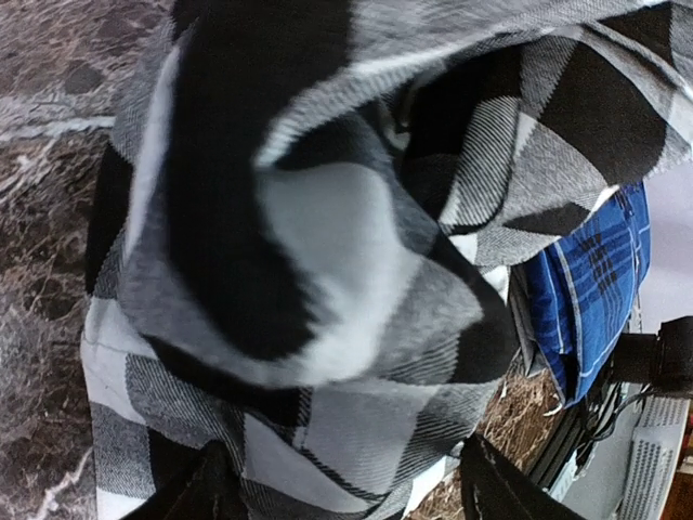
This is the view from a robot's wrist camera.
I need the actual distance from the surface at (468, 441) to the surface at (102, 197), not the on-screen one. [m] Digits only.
0.130
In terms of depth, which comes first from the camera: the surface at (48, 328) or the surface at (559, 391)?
surface at (48, 328)
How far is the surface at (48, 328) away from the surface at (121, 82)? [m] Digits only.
0.096
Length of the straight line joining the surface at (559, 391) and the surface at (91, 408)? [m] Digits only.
0.264
